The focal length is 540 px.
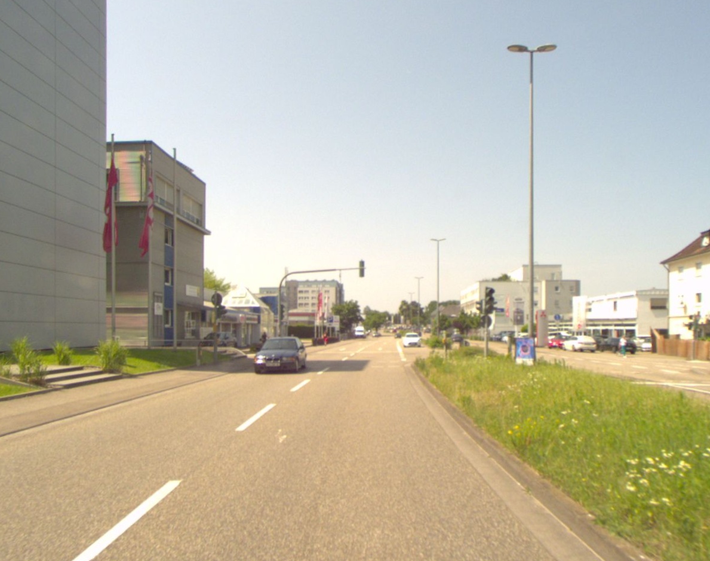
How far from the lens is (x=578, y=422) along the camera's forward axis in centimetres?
735

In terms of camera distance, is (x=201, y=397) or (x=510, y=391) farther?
(x=201, y=397)

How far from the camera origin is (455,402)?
1044 cm

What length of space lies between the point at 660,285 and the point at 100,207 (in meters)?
62.2

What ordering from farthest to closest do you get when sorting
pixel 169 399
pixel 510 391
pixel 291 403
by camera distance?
pixel 169 399 → pixel 291 403 → pixel 510 391

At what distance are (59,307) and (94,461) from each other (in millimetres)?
20721

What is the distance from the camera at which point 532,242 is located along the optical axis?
1698cm

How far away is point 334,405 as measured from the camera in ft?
38.9

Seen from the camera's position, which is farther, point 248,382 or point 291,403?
point 248,382

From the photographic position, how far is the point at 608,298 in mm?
75968

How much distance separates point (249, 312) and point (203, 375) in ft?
127

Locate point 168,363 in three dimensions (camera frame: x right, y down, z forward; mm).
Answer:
(-7509, 3393, 21506)

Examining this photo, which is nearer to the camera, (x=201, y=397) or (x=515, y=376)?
(x=515, y=376)

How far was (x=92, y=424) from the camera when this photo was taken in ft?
32.6

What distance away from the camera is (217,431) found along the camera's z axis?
9.00 m

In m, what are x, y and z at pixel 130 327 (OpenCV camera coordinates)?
(-14.72, 3.19, 35.33)

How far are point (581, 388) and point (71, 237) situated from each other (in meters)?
24.3

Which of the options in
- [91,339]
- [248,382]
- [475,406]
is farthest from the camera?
[91,339]

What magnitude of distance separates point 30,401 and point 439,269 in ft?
140

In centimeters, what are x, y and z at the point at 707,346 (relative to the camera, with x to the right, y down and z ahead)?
(2708, 521, 4165)

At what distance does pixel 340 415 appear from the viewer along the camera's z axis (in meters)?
10.5

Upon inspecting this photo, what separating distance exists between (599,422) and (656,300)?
220 ft

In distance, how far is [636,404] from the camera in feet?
26.4
